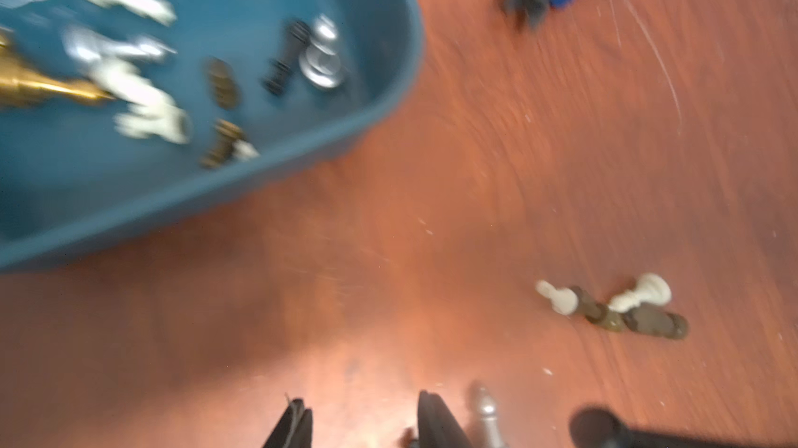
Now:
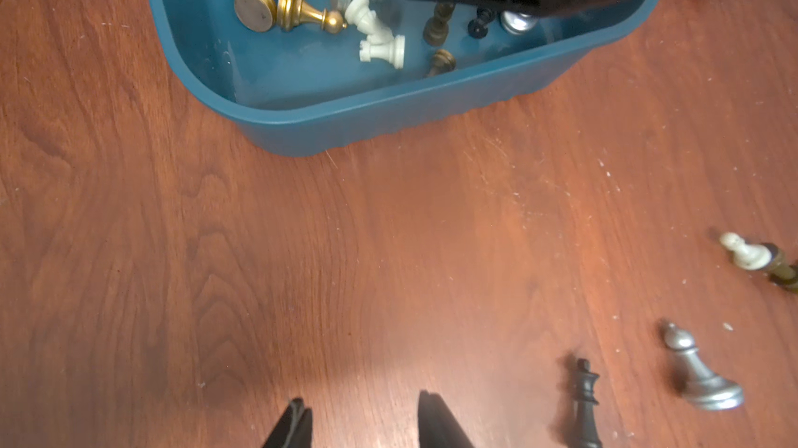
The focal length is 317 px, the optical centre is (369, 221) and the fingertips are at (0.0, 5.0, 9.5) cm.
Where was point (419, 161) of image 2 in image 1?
[214, 246]
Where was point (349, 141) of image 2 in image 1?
[123, 240]
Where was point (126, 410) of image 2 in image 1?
out of view
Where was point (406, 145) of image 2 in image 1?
[197, 230]
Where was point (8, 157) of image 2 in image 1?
out of view
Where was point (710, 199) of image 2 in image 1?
[530, 244]
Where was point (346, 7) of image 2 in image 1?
[101, 76]
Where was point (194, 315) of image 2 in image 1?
out of view
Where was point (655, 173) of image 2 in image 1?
[476, 224]
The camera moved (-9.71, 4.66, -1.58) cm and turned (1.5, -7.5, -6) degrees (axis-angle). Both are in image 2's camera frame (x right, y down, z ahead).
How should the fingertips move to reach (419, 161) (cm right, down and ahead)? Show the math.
In image 1: (214, 246)
Lens distortion: small
Corrected for the turn = (214, 246) rotated by (-1.5, 7.5, 6) degrees = (260, 239)
Disparity in x = 260 − 419 = -159 px
Pixels from centre = 260 − 369 = -109 px
Depth = (focal length × move right − pixels from centre × move ahead) ÷ disparity = (317 × (-9.71) − (-109) × (-1.58)) ÷ (-159) = (-3078.07 − 172.22) ÷ (-159) = -3250.29 ÷ (-159) = 20.4 cm
Right of the camera ≈ 3.2 cm
Down from the camera ≈ -3.7 cm
From the fingertips = (right, down, depth) − fingertips = (3.2, -3.7, 20.4) − (0.0, 5.0, 9.5) = (3.2, -8.7, 10.9) cm
Between the fingers? no
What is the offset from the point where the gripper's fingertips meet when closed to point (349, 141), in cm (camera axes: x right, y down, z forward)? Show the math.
In image 1: (123, 240)
Lens distortion: small
Corrected for the turn = (123, 240) rotated by (-1.5, 7.5, 6) degrees = (182, 225)
Disparity in x = 182 − 349 = -167 px
Pixels from centre = 182 − 369 = -187 px
Depth = (focal length × move right − pixels from centre × move ahead) ÷ disparity = (317 × (-9.71) − (-187) × (-1.58)) ÷ (-167) = (-3078.07 − 295.46) ÷ (-167) = -3373.53 ÷ (-167) = 20.2 cm
Right of the camera ≈ -1.3 cm
Down from the camera ≈ -4.8 cm
From the fingertips = (right, down, depth) − fingertips = (-1.3, -4.8, 20.2) − (0.0, 5.0, 9.5) = (-1.3, -9.8, 10.7) cm
Between the fingers? no
